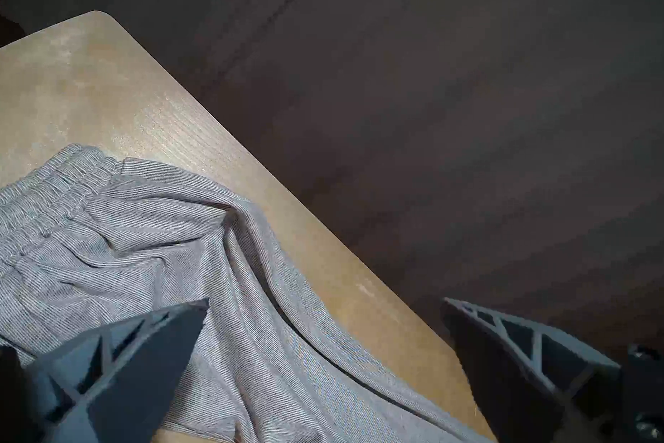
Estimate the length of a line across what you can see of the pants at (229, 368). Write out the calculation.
Real size ~ 17.3 cm
Edges: (196, 435), (286, 257)
Size in pixels = sqrt((286 - 196)**2 + (435 - 257)**2) = 199 px
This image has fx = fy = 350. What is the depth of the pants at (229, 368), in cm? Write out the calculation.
Depth = focal length * real size / size in pixels = 350 * 17.3 / 199 = 30.4 cm
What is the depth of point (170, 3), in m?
0.822
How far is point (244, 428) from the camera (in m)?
0.264
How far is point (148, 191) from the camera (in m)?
0.264
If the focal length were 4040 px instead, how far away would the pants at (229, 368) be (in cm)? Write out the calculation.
Depth = focal length * real size / size in pixels = 4040 * 17.3 / 199 = 351.2 cm
